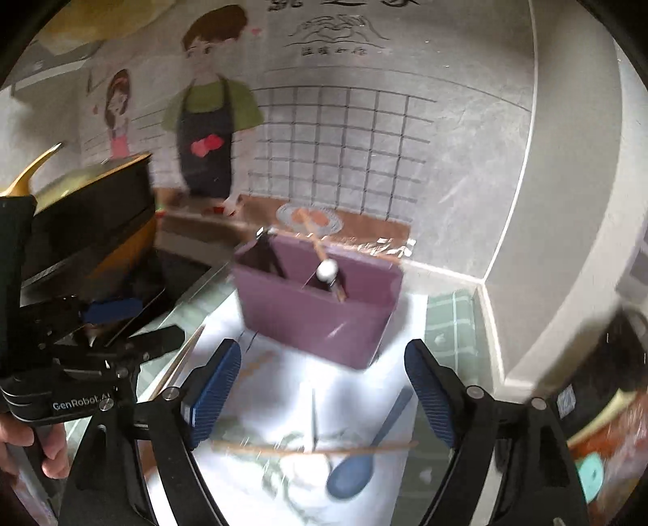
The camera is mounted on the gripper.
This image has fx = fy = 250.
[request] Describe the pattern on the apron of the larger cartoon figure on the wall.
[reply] The dark apron has pinkish-red hearts on it.
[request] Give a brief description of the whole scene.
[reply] A kitchen counter holds a purple container of utensils, with a blue spoon and a thin wooden stick lying on a white surface in front of it. The grey wall behind is decorated with cartoon figures and a grid design, and a dark pot sits to the left. Black gripper jaws with blue pads reach in from the bottom, and a person's fingers show at the left edge.
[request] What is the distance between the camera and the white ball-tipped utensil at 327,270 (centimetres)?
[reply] 27.8cm
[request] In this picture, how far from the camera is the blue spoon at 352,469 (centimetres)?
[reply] 18.4cm
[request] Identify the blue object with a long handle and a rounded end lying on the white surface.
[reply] It is a spoon.
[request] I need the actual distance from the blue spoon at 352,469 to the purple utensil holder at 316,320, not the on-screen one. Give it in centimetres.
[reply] 16.3cm
